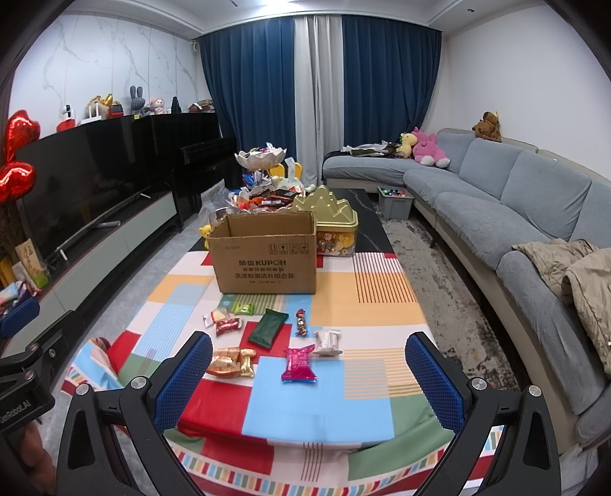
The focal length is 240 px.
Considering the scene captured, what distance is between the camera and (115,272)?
1123 mm

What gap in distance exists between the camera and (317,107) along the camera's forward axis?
233.2 cm

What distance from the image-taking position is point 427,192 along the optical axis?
1431mm

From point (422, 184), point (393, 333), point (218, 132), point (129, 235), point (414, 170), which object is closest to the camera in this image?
point (393, 333)

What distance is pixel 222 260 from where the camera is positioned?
0.496 m

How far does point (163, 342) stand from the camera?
0.418 meters

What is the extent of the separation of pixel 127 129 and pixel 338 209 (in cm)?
190.9

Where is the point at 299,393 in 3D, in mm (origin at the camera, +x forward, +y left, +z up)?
(339, 15, -211)

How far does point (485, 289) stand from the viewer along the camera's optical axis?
0.853 meters

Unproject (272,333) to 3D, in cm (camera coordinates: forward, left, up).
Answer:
(44.0, 7.2, -13.8)

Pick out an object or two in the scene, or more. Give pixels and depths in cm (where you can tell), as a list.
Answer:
- gold tin [330, 221]: 63.5 cm
- grey sofa [516, 214]
- clear packet [328, 342]
- box [267, 260]: 49.4 cm

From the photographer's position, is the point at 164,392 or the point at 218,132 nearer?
the point at 164,392

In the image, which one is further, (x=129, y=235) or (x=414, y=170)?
(x=414, y=170)

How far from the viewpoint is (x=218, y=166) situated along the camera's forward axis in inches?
82.72

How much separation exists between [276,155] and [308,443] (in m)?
0.830

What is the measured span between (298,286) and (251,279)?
10.7 centimetres

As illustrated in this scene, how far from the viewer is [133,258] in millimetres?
1300

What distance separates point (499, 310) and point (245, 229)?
1017mm
